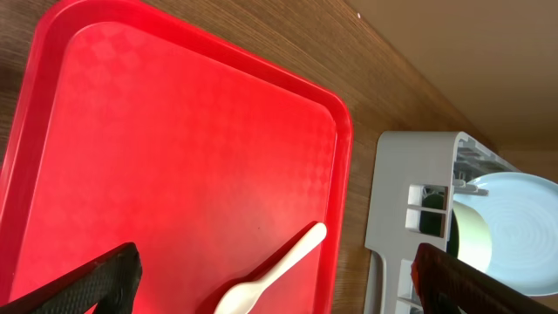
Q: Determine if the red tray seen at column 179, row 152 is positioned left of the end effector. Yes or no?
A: yes
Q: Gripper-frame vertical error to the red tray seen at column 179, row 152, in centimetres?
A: down: 2.5 centimetres
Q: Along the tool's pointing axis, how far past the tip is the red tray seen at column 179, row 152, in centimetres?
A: 13.7 centimetres
